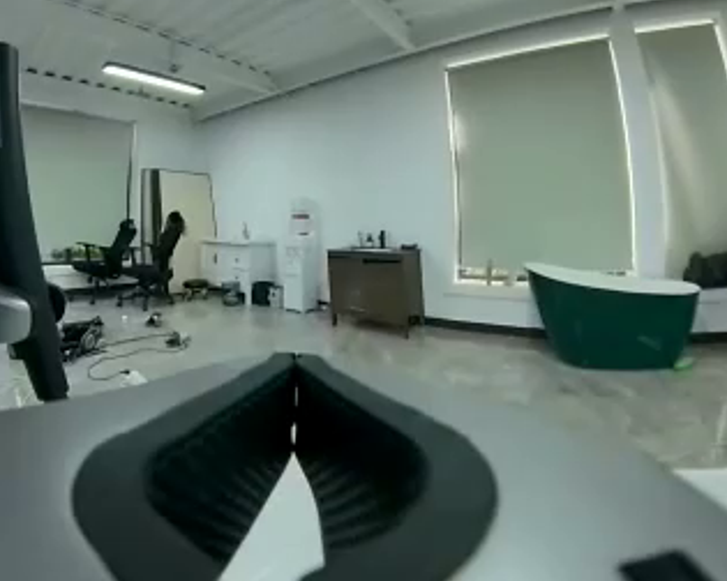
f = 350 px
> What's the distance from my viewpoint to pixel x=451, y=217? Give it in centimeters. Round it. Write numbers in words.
Three hundred forty-seven centimetres.
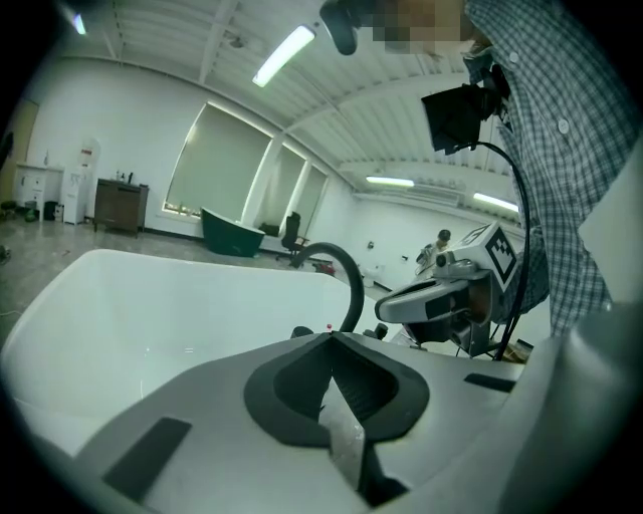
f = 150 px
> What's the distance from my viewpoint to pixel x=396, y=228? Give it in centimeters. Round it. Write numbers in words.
Four hundred twenty-five centimetres.
